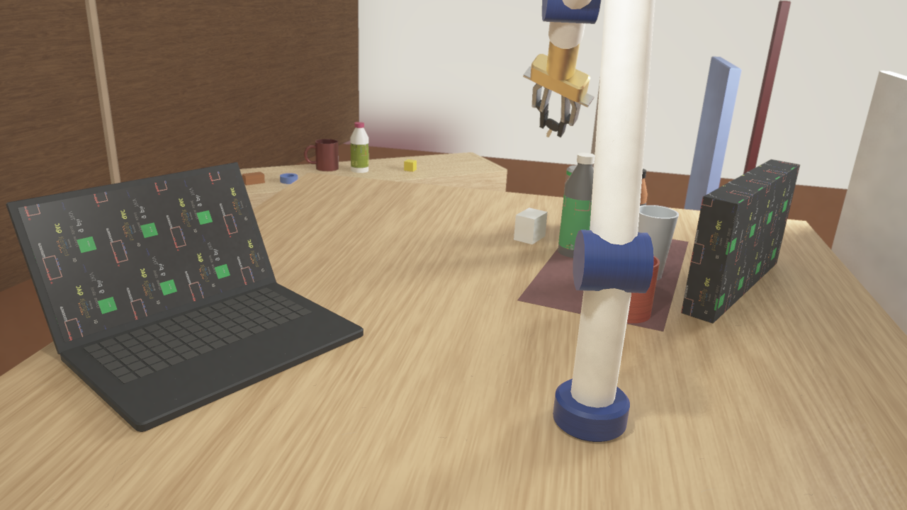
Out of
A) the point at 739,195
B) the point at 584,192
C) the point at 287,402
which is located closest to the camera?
the point at 287,402

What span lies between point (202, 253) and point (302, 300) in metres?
0.156

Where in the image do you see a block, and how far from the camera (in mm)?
[530,225], 1283 mm

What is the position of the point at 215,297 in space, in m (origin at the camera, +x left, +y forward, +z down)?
(0.340, 0.990, 0.061)

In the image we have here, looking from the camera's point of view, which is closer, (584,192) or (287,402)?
(287,402)

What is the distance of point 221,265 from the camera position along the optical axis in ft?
3.294

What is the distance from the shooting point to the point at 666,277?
1175mm

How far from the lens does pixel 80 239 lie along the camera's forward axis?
0.880 meters

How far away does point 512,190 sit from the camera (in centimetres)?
489.6

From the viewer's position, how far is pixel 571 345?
942mm

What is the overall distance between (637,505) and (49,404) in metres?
0.634

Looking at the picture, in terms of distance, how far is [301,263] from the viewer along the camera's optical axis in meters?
1.162

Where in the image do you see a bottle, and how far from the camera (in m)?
(576, 204), 1.202 m

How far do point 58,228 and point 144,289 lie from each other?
0.418 ft

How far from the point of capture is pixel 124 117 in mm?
3584

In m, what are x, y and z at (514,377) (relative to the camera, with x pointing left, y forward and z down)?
(-0.075, 0.860, 0.152)

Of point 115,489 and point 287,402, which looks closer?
point 115,489

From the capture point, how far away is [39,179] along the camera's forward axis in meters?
3.161

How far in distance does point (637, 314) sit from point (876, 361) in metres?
0.318
